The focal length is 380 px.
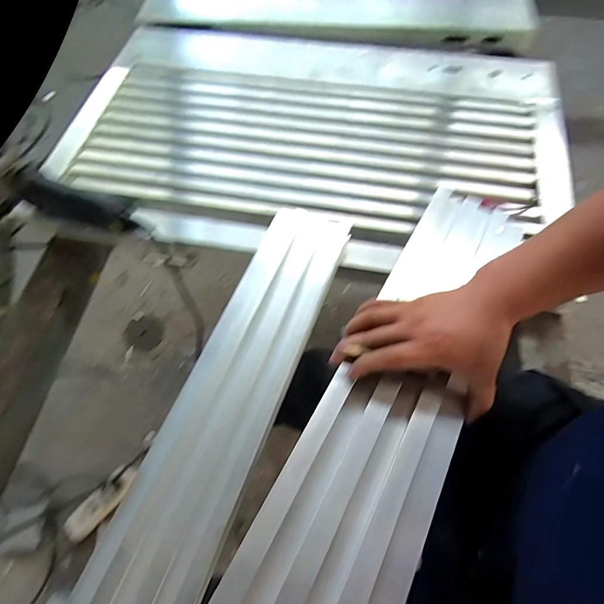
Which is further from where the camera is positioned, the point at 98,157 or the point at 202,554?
the point at 98,157

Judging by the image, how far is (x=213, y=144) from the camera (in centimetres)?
78.4

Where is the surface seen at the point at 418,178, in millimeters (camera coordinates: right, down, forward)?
(227, -242, 739)

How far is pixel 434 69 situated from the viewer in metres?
0.86

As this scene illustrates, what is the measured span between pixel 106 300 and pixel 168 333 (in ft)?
0.72

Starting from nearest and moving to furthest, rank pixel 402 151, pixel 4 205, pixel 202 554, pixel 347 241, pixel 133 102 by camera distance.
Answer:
pixel 202 554
pixel 347 241
pixel 402 151
pixel 133 102
pixel 4 205

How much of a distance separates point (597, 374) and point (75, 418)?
1416 mm

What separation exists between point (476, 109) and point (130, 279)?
102.3 centimetres

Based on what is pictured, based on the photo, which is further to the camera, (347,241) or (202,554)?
(347,241)

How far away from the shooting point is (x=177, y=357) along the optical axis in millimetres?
1097

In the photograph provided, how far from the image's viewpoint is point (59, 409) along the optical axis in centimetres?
101.3

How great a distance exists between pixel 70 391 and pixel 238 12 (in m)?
1.10

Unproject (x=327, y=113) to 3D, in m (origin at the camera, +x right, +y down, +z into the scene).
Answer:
(0.055, -0.404, 0.810)

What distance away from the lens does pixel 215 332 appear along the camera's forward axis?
23.60 inches

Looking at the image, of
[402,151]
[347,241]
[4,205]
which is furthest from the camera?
[4,205]

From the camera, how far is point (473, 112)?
0.82 metres

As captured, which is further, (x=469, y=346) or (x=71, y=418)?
(x=71, y=418)

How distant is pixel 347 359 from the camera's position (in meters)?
0.36

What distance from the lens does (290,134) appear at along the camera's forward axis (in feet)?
2.58

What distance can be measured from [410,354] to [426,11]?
1.08 meters

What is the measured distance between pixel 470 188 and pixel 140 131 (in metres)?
0.69

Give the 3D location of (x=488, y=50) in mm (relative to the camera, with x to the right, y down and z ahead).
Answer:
(491, -662, 991)

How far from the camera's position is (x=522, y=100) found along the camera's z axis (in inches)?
32.36
